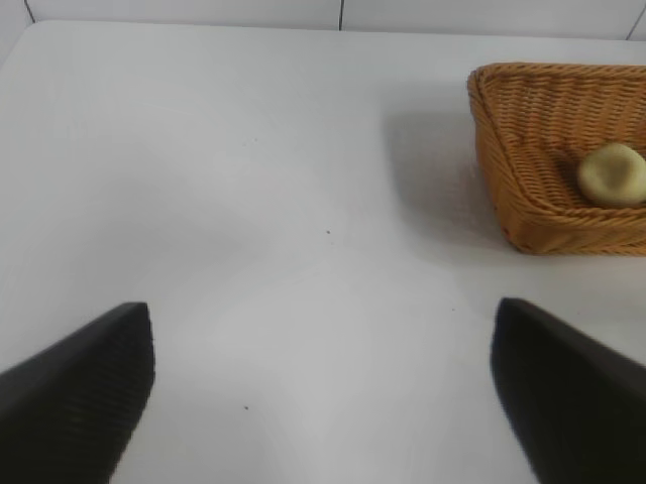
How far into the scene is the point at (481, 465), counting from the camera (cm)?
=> 35.0 cm
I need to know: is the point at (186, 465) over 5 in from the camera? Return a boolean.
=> True
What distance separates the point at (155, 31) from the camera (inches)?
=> 25.4 in
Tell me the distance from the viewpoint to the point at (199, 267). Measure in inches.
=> 17.1 in
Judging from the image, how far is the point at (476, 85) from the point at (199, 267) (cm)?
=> 29.5 cm
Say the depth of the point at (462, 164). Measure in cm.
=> 53.3 cm
